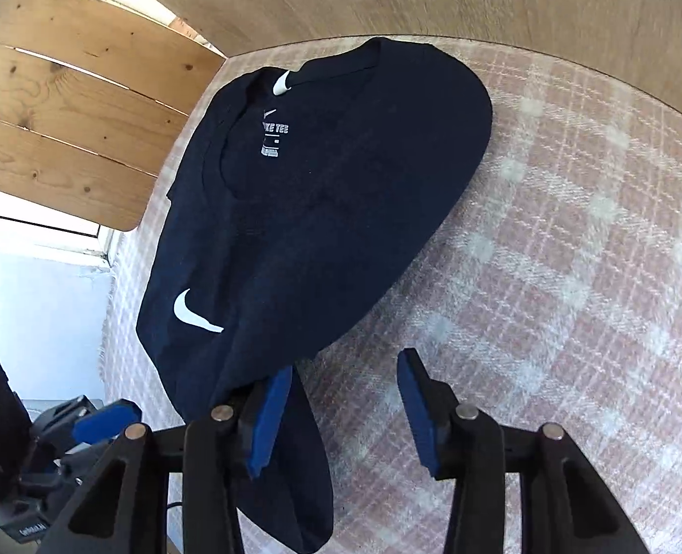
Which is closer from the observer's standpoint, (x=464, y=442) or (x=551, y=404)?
(x=464, y=442)

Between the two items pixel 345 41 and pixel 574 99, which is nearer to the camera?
pixel 574 99

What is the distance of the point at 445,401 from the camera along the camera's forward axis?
79 mm

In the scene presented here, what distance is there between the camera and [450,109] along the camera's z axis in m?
0.123

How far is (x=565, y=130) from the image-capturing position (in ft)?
0.344

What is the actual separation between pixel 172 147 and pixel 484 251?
35.4cm

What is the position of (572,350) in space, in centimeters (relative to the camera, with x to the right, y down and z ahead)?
(9.9, 3.2, 10.0)

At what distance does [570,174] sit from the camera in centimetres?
10.5

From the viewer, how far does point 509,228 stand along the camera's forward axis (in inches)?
4.79

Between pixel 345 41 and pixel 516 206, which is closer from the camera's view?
pixel 516 206

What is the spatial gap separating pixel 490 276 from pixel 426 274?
0.104 ft

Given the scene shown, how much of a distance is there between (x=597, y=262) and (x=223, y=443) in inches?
6.08

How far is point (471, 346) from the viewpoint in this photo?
0.127 meters

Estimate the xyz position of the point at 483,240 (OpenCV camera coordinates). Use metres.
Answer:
(0.066, -0.017, 0.129)

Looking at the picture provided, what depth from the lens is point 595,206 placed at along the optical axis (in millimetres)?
97

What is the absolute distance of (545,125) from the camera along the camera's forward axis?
0.367 feet

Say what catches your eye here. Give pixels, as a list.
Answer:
- shirt (322, 184)

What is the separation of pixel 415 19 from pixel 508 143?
11.0 cm
